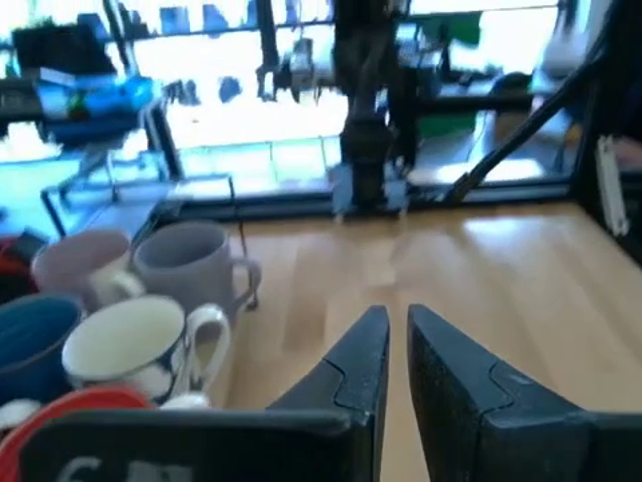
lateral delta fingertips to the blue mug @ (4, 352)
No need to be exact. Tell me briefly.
About 29 centimeters left.
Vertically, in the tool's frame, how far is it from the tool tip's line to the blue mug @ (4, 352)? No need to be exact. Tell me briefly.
14 centimeters down.
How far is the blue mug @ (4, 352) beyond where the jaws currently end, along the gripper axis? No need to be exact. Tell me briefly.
19 centimeters along the approach axis.
